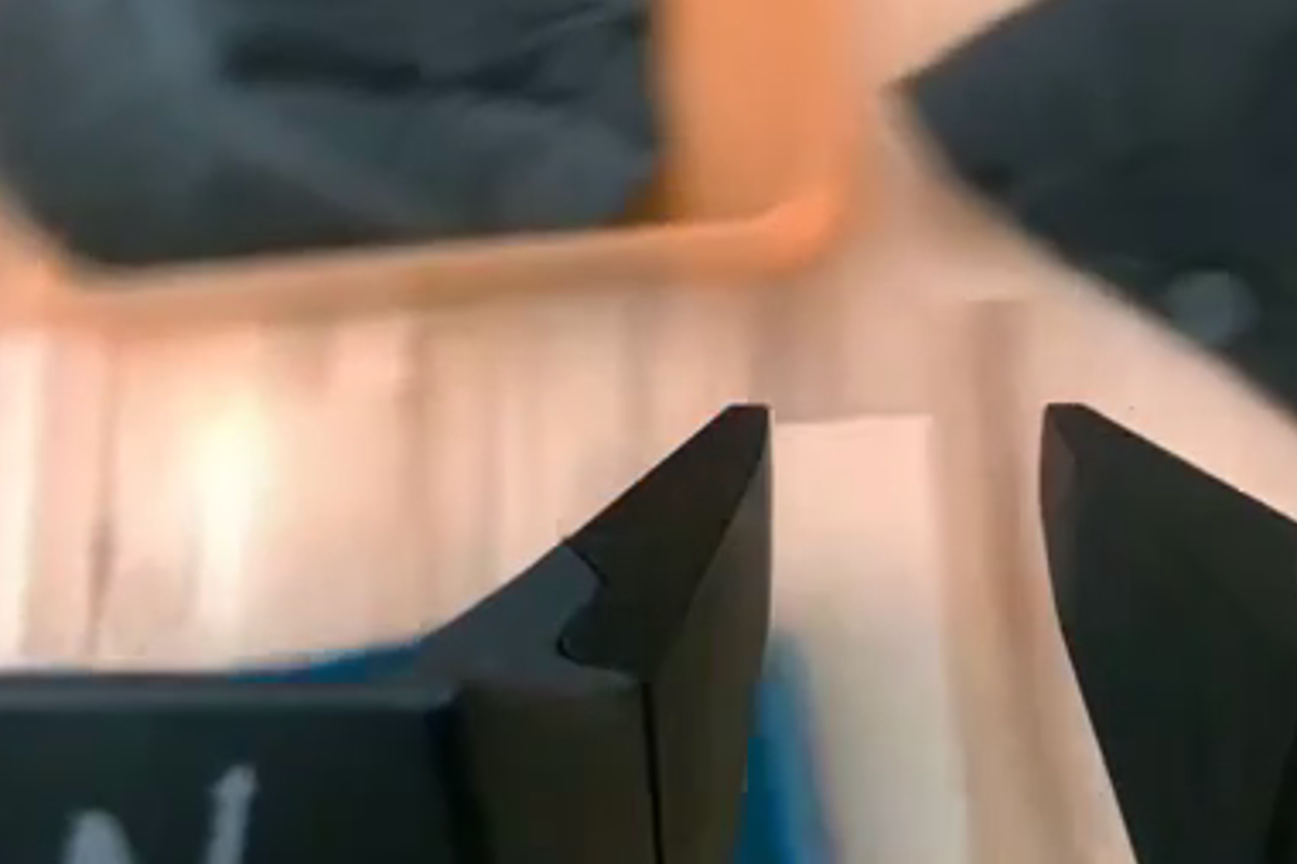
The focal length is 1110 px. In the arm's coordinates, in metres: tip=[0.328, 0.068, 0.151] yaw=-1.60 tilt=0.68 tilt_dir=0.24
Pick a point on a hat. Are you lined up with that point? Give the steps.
Hat: pixel (305, 52)
Going straight down, the gripper lands at: (1004, 552)
Error right in the image ≈ -0.153 m
Error up in the image ≈ 0.114 m
Image right, in the arm's axes = (cos(yaw), sin(yaw)) = (cos(-1.60), sin(-1.60)) = (-0.029, -1.000)
Image up, in the arm's axes = (-sin(yaw), cos(yaw)) = (1.000, -0.029)
Move = error right × image right + error up × image up = -0.153 × (-0.029, -1.000) + 0.114 × (1.000, -0.029) = (0.118, 0.150) m
New position = tip + move = (0.328, 0.068) + (0.118, 0.150) = (0.446, 0.218) m
Length of the move = √(0.118² + 0.150²) = 0.191 m
Lined up (within 0.02 m)? 0.191 ≥ 0.02, so no
